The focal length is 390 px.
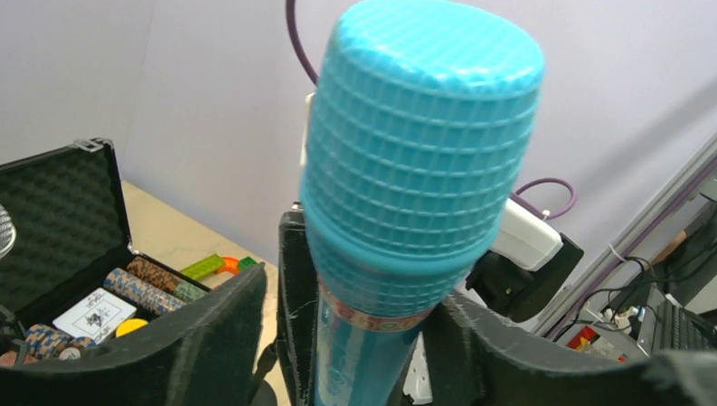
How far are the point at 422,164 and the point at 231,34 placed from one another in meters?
0.824

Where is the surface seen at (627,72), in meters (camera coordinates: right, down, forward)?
(0.445, -0.215, 0.636)

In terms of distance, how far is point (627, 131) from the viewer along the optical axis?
0.666 m

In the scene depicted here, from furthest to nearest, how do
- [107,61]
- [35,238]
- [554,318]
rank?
[554,318] > [107,61] > [35,238]

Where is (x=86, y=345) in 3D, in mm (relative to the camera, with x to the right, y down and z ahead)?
(-379, 199, 534)

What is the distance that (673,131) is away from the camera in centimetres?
65.0

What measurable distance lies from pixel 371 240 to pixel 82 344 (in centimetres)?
62.9

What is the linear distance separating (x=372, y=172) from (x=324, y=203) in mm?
13

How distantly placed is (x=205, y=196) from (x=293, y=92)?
34.0cm

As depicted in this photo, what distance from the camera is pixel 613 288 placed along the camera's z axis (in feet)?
2.512

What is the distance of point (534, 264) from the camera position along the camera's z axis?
42.5 centimetres

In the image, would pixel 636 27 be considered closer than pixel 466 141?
No

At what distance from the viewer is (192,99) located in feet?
2.785

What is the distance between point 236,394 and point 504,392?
3.32 inches

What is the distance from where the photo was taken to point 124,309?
621 mm

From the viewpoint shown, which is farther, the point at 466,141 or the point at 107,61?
the point at 107,61

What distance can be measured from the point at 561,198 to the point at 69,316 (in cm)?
84.9

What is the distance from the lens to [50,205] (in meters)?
0.558

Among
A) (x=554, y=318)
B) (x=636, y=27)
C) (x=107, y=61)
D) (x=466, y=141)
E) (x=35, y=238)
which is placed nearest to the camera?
(x=466, y=141)

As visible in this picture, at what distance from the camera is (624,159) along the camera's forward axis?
683mm

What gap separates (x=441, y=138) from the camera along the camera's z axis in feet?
0.223

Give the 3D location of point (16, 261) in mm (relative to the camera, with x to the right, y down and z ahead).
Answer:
(-462, 80, 521)

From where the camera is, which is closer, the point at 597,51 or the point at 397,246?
the point at 397,246
